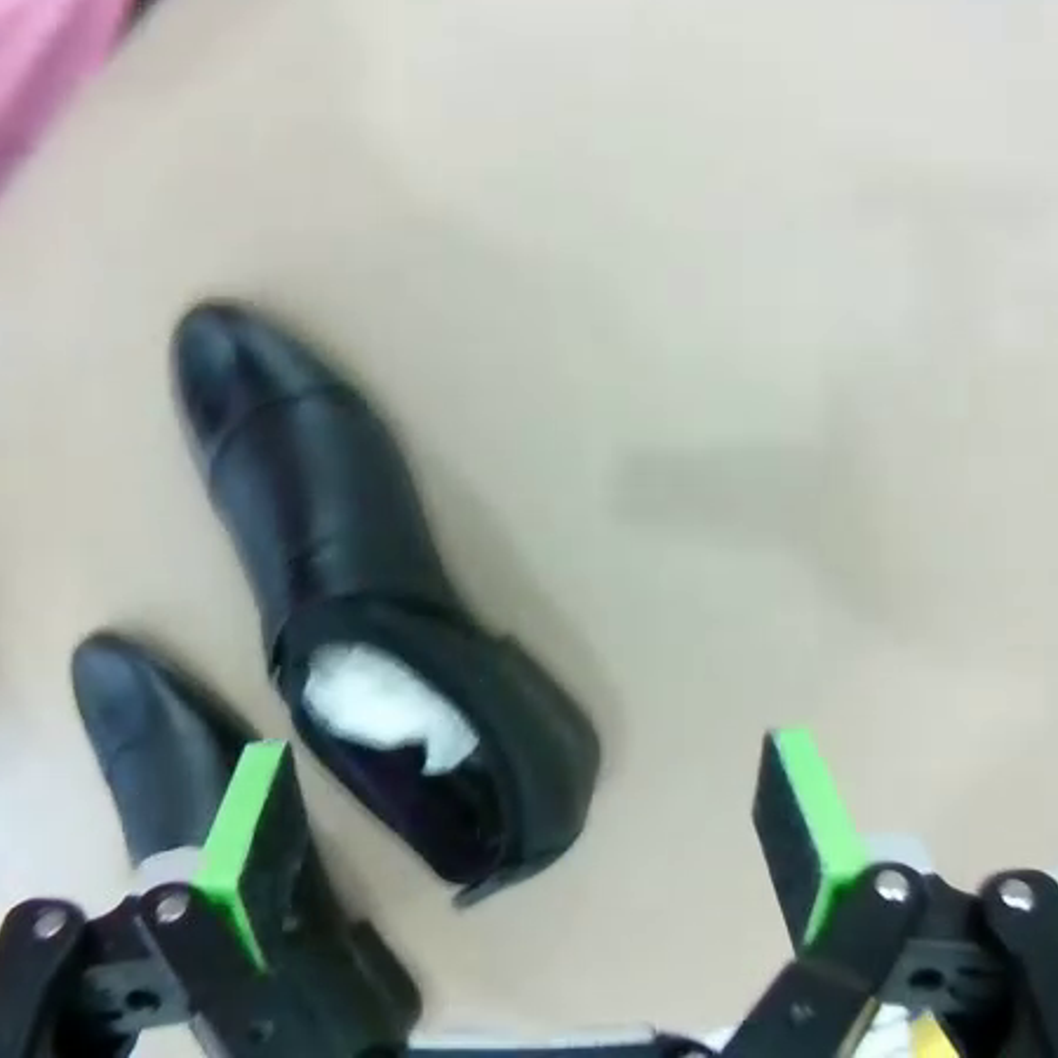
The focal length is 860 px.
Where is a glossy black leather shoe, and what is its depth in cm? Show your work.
Pixel: (306, 471)
Edges: (269, 657), (433, 543)
Apparent span = sqrt((433 - 269)^2 + (657 - 543)^2) = 200 px
Real span ≈ 7.5 cm
Distance = focal length * real span / apparent span = 860 * 7.5 / 200 = 32.2 cm
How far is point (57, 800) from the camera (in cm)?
47.9
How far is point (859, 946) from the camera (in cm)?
8.4
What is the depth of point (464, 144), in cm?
33.5
